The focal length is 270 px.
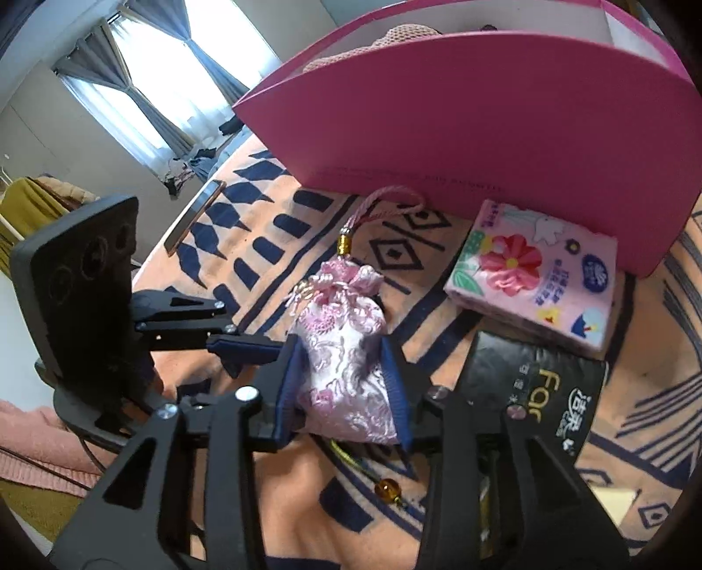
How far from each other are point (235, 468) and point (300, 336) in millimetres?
77

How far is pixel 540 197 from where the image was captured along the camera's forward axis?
92 millimetres

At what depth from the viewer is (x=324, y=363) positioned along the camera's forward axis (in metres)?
0.110

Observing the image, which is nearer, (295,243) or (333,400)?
(333,400)

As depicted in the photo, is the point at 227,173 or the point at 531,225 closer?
the point at 531,225

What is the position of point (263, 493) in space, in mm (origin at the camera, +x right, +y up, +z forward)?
(-46, -129, 117)

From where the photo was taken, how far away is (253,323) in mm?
192

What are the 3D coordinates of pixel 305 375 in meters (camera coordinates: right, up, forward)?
(-0.015, -0.043, 0.110)

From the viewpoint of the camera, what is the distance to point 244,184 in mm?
331

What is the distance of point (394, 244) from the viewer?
16.3 centimetres

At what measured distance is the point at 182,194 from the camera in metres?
1.794

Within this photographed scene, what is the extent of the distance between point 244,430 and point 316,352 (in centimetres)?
5.5

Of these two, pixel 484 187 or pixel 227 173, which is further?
pixel 227 173

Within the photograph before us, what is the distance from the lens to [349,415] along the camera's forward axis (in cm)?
9.9

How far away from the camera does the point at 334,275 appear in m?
0.137

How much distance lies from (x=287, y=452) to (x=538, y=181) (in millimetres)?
184

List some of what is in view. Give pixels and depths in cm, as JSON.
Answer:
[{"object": "pouch", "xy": [342, 364], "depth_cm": 10.6}, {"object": "amber bead", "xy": [386, 487], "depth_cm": 9.1}, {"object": "black tissue pack", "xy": [540, 390], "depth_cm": 7.1}, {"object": "phone", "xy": [193, 215], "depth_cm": 38.2}, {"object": "pink floral tissue pack", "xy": [535, 276], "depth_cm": 8.5}]

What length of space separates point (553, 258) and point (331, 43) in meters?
0.291
